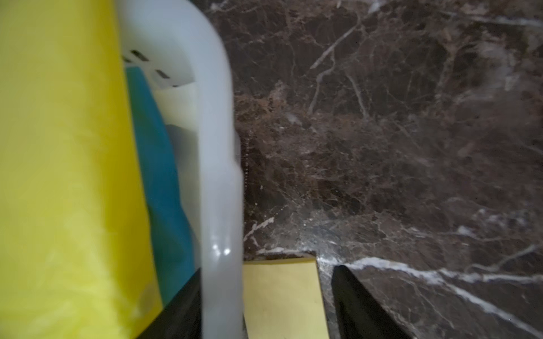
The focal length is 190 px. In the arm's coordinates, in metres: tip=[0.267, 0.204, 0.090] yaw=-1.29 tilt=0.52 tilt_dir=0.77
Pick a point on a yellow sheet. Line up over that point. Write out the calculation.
Yellow sheet: pixel (78, 280)
Going straight down, the gripper lands at: (292, 228)
Offset right in the picture ≈ -0.064 m
Offset up in the picture ≈ 0.011 m (measured parallel to the ground, though from here the point appears below the landing spot)
Picture right, in the arm's axes = (cos(yaw), sin(yaw)) = (cos(-1.29), sin(-1.29)) = (0.277, -0.961)
Picture up, in the arm's axes = (-sin(yaw), cos(yaw)) = (0.961, 0.277)
Move = offset right * picture right + offset up * picture up = -0.064 * (0.277, -0.961) + 0.011 * (0.961, 0.277) = (-0.007, 0.065) m
Target = tip + move = (0.267, 0.204) + (-0.007, 0.065) = (0.260, 0.269) m
Distance to move = sqrt((-0.007)^2 + 0.065^2) = 0.065 m
Lined up before moving (within 0.02 m)? 0.065 >= 0.02, so no
